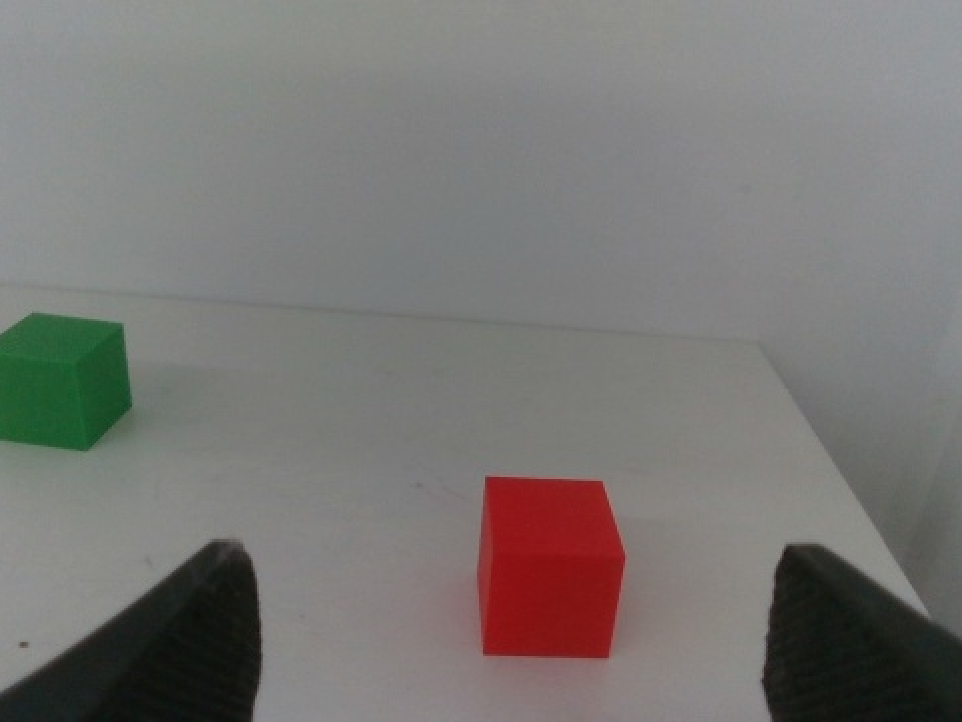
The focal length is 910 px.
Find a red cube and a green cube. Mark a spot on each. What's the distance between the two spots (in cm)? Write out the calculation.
Red cube: at (546, 566), depth: about 34.2 cm
Green cube: at (53, 378), depth: about 45.8 cm
Difference in the image plane: about 24.8 cm
Depth difference = 45.8 - 34.2 = 11.6 cm
Total distance = sqrt(difference in the image plane^2 + depth difference^2) = sqrt(24.8^2 + 11.6^2) = 27.4 cm
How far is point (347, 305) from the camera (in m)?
0.672
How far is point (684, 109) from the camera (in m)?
0.604
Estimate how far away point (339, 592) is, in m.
0.386
